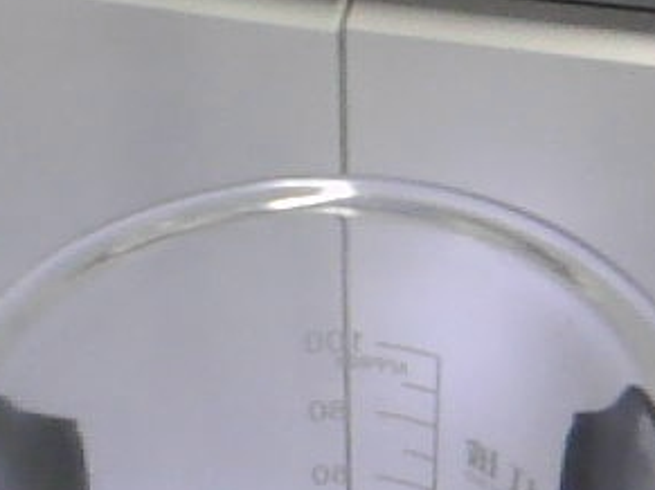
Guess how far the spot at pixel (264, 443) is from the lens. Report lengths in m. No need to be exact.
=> Around 0.14 m.
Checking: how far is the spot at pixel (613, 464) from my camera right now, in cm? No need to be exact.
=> Around 10 cm.
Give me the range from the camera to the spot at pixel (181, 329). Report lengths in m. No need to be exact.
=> Around 0.12 m.
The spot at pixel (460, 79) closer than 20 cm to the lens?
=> No.
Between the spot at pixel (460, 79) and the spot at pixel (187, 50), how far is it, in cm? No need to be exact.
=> Around 15 cm.
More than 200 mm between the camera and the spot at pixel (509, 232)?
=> No.
